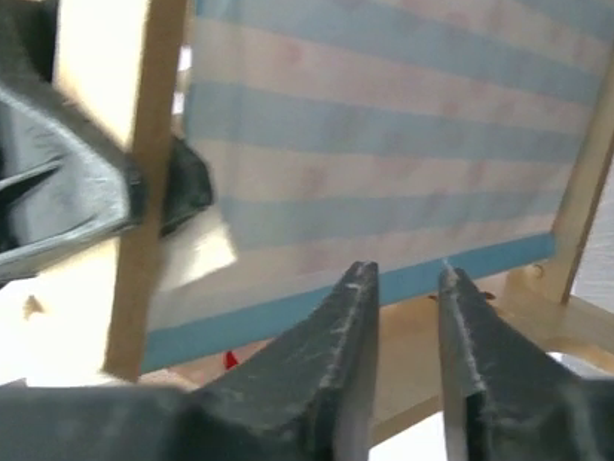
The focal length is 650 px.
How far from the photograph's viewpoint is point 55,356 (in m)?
0.222

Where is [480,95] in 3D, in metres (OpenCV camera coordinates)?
(0.085, -0.066, 0.305)

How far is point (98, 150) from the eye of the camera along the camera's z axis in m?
0.180

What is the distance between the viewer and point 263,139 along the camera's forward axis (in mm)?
232

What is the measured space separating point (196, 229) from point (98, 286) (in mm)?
32

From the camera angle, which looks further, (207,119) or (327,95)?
(327,95)

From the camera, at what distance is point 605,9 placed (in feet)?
1.161

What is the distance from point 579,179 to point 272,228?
0.264 m

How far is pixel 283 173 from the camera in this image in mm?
244

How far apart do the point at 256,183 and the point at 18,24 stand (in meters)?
0.092

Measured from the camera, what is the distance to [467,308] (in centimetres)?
11.2

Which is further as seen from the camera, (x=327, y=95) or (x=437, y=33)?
(x=437, y=33)

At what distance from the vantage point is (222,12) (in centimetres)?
20.3

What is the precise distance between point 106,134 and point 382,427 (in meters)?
0.175

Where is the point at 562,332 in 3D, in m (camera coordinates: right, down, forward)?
(0.171, 0.069, 0.412)

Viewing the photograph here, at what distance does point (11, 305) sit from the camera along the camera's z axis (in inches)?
9.40

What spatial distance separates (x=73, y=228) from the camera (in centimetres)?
19.0

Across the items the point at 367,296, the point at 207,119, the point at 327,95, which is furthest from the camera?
the point at 327,95

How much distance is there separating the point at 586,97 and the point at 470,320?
0.332 m

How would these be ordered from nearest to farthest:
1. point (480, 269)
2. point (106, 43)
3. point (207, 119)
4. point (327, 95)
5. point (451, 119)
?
point (106, 43) → point (207, 119) → point (327, 95) → point (451, 119) → point (480, 269)

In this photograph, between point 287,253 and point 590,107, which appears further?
point 590,107

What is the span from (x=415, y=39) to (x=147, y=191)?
0.435ft

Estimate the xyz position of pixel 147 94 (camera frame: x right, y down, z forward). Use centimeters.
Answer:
(-4.1, -3.6, 17.8)
